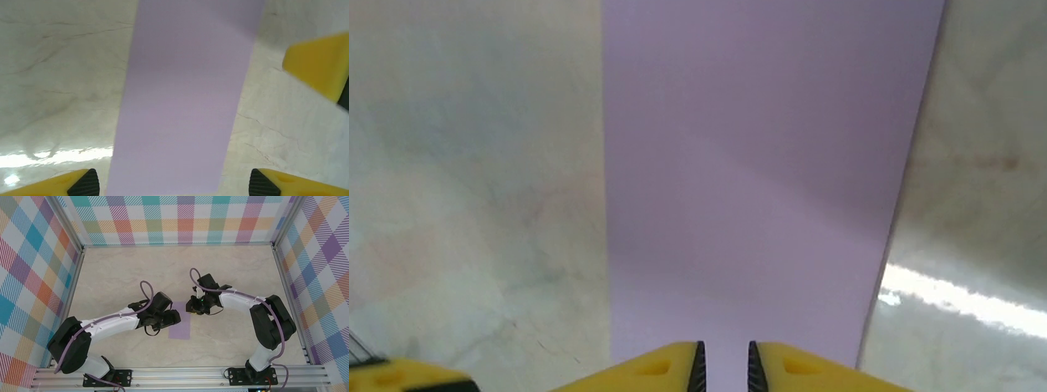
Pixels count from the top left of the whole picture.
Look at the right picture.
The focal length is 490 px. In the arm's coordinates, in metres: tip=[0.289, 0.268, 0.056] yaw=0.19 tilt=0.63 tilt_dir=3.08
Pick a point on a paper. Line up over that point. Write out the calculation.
Paper: pixel (762, 131)
Where the gripper would land: (826, 272)
Gap right in the picture ≈ -0.020 m
Gap up in the picture ≈ 0.035 m
Picture right, in the arm's axes = (cos(yaw), sin(yaw)) = (cos(0.19), sin(0.19)) = (0.982, 0.189)
Picture up, in the arm's axes = (-sin(yaw), cos(yaw)) = (-0.189, 0.982)
Move = gap right * picture right + gap up * picture up = -0.020 * (0.982, 0.189) + 0.035 * (-0.189, 0.982) = (-0.026, 0.031) m
New position = tip + move = (0.289, 0.268) + (-0.026, 0.031) = (0.263, 0.299) m
Distance to move = sqrt((-0.026)^2 + 0.031^2) = 0.040 m
Lined up already (within 0.02 m)? 0.040 >= 0.02, so no
